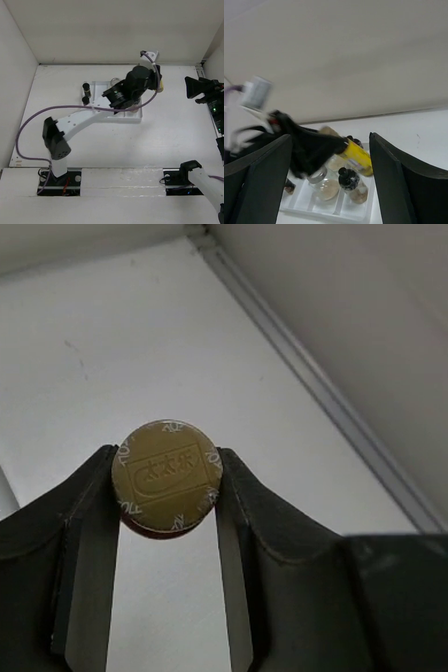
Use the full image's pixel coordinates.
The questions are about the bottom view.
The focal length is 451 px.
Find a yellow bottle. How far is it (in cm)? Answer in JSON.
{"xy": [166, 473], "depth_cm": 11.2}
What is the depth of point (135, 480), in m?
0.112
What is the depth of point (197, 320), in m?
0.638
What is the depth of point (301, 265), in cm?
66.4
